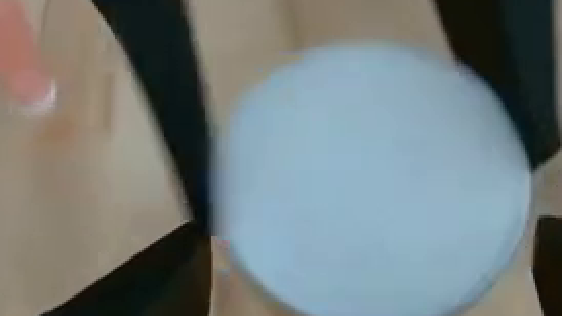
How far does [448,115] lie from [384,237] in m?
0.021

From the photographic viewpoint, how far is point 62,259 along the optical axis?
0.300 m

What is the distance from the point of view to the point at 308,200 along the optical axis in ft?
0.297

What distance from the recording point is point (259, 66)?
36.7cm

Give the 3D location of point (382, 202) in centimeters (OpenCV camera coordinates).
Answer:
(1.4, 0.6, 9.0)

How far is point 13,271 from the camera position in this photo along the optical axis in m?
0.297

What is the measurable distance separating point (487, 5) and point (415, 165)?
0.087 feet

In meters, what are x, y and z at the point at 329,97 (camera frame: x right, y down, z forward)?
(0.007, -0.009, 0.099)

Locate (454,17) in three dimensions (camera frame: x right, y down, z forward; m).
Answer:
(0.029, -0.024, 0.110)

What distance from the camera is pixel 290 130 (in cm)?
9.6

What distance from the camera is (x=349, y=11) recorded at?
39.4cm

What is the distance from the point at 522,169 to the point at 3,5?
0.279 m

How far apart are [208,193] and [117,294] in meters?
0.018

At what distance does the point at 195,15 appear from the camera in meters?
0.391

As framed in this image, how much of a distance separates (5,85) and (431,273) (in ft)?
0.977

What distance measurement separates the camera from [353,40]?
14.95 inches

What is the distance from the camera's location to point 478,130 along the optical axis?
9.6 centimetres

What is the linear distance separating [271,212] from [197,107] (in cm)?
1.7
